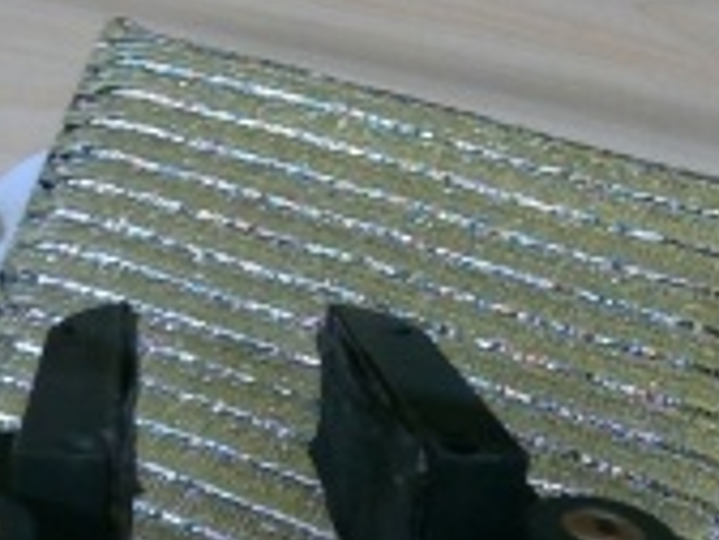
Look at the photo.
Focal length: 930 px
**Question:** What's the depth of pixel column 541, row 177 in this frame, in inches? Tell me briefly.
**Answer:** Roughly 6 inches.

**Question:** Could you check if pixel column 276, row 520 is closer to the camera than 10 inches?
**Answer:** Yes

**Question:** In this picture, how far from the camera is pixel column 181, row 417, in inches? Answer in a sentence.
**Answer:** Its depth is about 6 inches.

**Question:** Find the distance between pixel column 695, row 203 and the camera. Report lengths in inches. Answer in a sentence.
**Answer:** Its depth is about 6 inches.

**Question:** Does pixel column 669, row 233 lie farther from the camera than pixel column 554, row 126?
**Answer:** No

